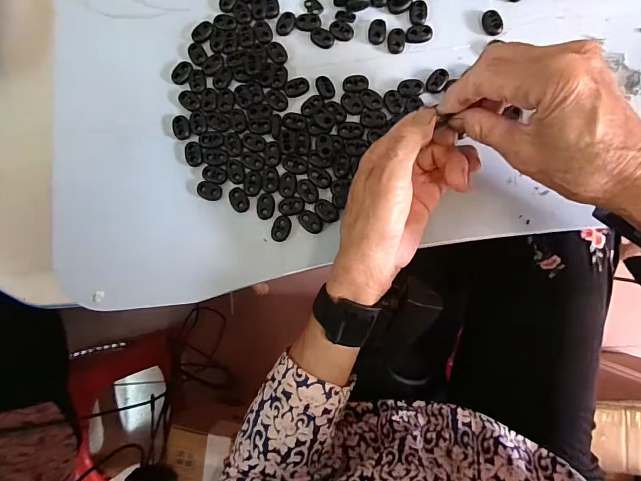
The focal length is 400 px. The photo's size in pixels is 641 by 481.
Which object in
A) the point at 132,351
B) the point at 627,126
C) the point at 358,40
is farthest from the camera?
the point at 132,351

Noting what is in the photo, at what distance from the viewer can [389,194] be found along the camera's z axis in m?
0.262

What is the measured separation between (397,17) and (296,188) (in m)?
0.173

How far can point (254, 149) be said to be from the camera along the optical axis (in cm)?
35.1

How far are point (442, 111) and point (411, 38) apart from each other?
0.384ft

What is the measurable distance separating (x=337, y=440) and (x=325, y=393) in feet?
0.311

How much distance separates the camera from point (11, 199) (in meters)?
0.487

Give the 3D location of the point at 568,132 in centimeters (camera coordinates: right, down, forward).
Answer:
(13.0, -5.7, 20.9)

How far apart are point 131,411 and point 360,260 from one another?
3.465 ft

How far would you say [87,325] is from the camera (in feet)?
2.248

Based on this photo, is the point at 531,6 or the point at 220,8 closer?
the point at 531,6

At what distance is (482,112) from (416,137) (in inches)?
1.69

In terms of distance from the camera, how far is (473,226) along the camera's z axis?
325 millimetres

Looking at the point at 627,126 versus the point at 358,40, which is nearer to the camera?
the point at 627,126

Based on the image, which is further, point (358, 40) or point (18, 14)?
point (18, 14)

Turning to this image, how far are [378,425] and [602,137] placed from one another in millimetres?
296

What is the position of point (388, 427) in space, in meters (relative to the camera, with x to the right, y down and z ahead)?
(0.063, 0.173, 0.373)

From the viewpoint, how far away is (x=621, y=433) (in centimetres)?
50.1

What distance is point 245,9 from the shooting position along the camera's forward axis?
365 millimetres

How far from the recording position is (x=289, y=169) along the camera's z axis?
343mm

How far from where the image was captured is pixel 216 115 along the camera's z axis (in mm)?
358

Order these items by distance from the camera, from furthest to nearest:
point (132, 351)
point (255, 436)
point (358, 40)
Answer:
point (132, 351) > point (358, 40) > point (255, 436)

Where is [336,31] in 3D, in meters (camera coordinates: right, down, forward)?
(0.014, -0.183, 0.354)
